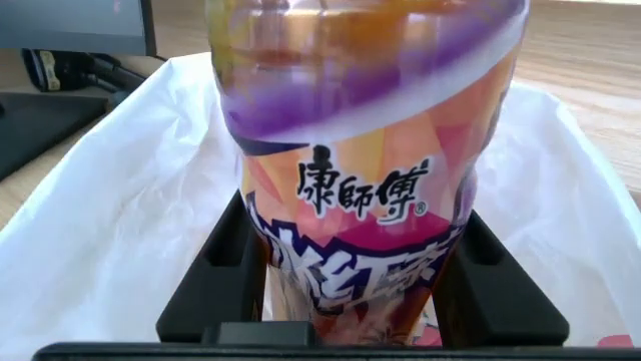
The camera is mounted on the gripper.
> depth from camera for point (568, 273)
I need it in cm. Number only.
14.7
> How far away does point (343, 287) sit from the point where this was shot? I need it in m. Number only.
0.080
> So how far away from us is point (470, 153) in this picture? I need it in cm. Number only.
6.9
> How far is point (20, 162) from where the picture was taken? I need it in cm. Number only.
30.1
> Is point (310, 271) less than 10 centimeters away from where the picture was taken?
yep
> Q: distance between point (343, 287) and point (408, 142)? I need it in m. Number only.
0.039
